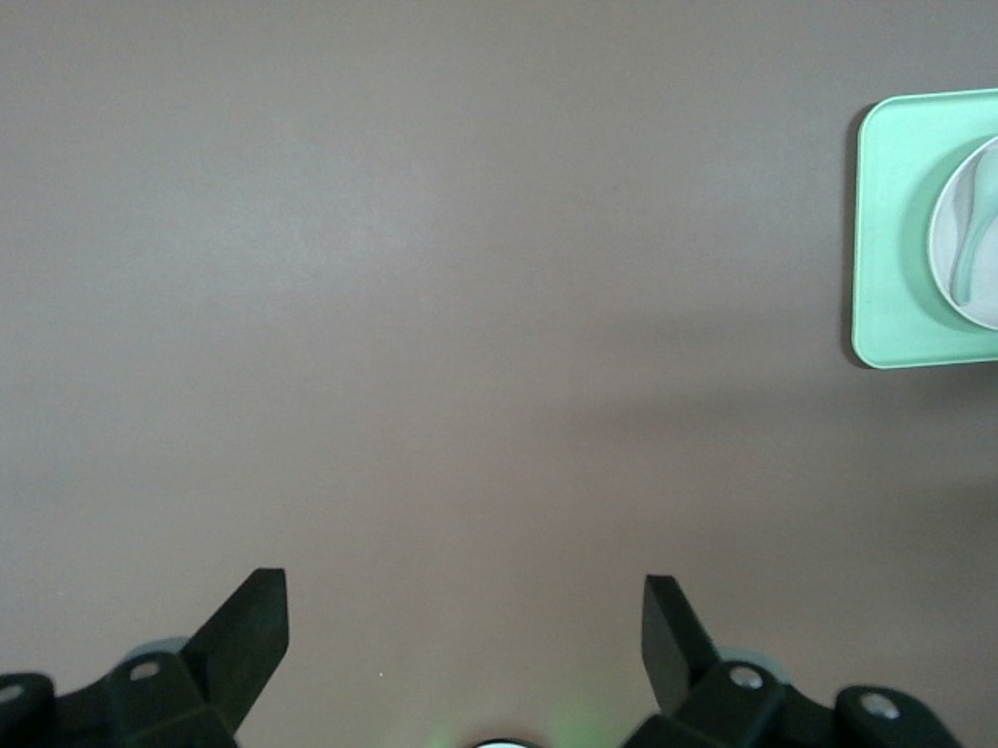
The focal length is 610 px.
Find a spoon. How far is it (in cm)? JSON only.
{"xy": [972, 245], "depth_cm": 60.2}
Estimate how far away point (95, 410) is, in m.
0.635
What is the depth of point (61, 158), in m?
0.589
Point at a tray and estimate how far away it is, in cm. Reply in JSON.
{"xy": [916, 139], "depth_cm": 59.0}
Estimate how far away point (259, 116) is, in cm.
58.3
